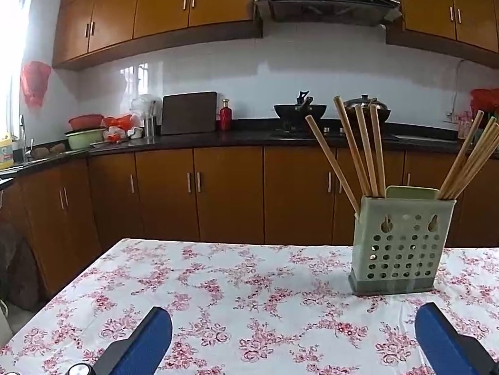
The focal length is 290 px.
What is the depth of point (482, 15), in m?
1.29
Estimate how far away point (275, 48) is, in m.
1.76
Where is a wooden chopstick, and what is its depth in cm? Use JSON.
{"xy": [365, 187], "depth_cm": 33.9}
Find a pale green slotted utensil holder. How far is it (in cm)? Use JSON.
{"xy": [402, 230], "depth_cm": 35.6}
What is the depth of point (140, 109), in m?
1.80
